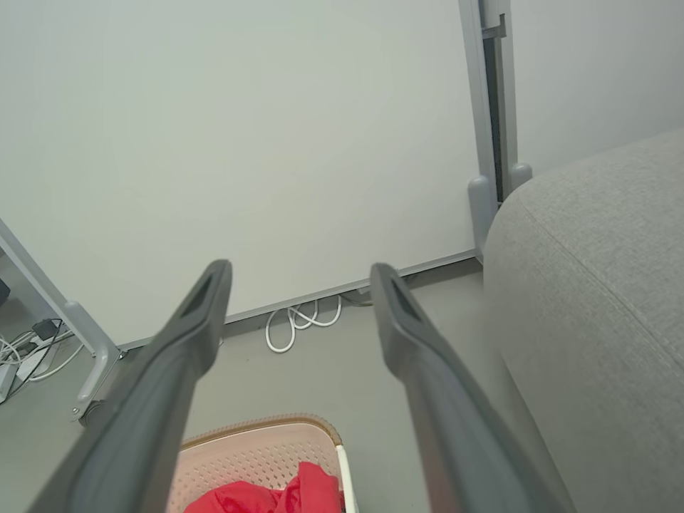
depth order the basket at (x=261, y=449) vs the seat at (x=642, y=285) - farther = the basket
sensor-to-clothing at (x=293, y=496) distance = 15.4 inches
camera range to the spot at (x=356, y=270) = 30.9 inches
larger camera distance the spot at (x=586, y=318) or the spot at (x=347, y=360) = the spot at (x=347, y=360)
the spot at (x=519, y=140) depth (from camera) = 26.3 inches
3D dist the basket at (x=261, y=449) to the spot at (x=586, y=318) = 16.9 inches
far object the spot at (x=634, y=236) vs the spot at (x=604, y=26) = the spot at (x=604, y=26)
